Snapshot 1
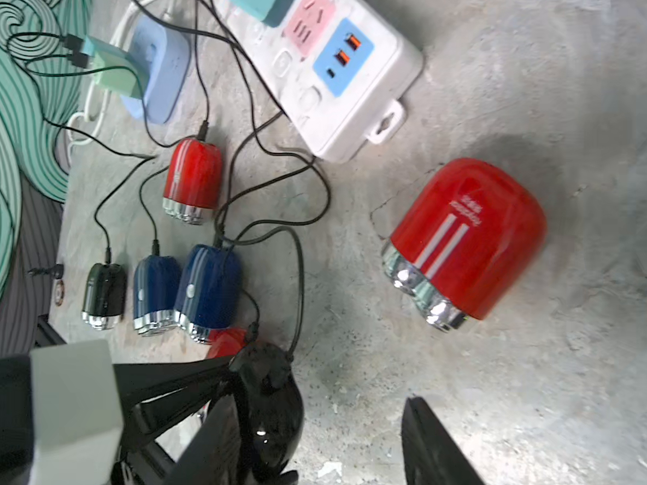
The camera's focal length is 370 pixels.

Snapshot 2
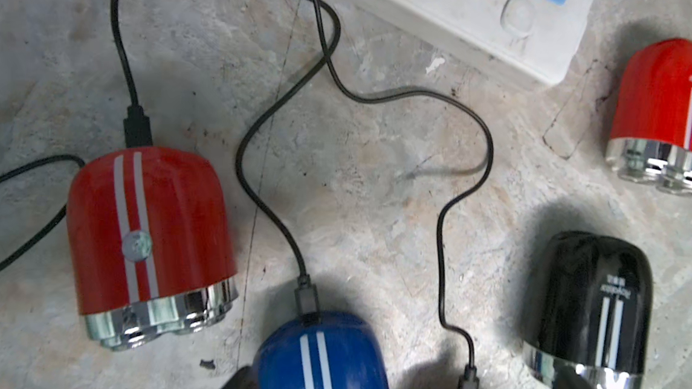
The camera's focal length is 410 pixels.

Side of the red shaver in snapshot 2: right.
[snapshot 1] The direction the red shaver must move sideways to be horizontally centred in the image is left.
